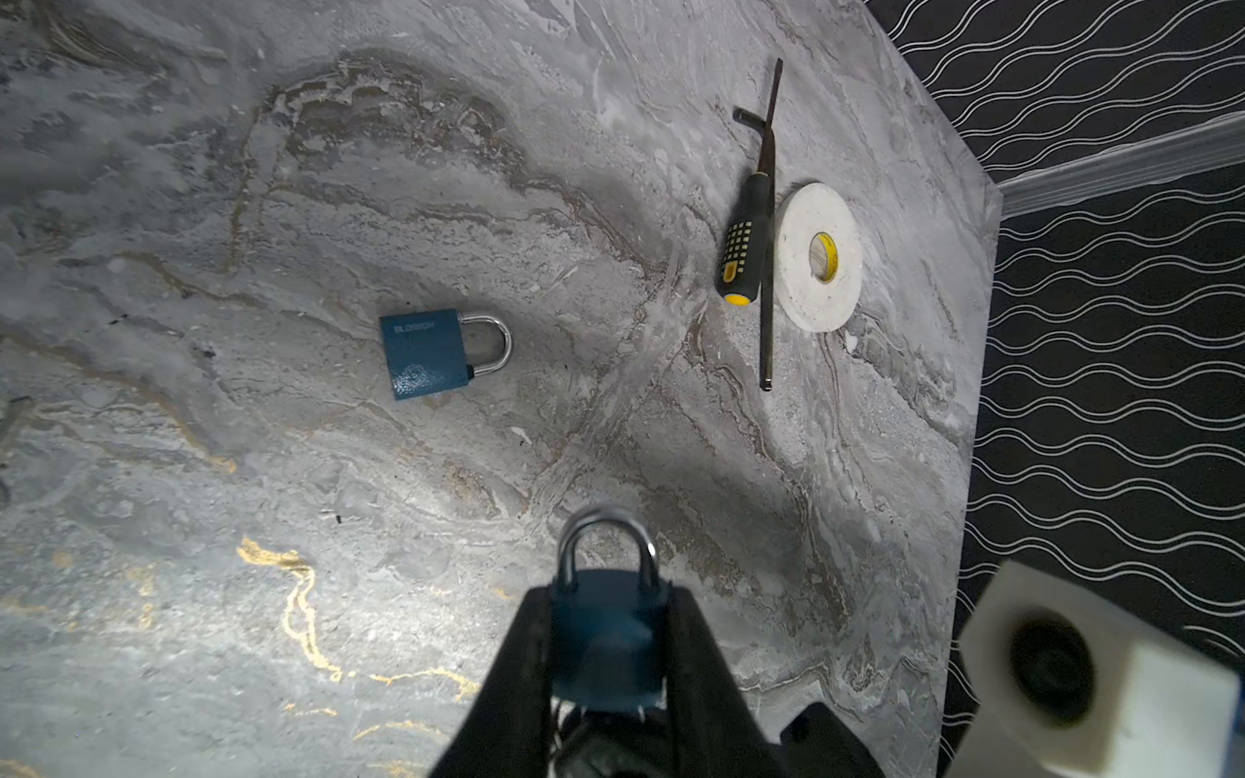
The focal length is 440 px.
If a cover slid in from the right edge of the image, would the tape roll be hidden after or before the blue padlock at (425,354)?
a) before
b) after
a)
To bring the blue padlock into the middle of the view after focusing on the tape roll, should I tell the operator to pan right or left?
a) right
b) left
b)
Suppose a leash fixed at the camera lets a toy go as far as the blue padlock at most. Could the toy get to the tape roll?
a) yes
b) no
b)
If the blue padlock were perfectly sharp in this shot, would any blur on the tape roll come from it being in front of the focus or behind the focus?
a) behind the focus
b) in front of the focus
a)
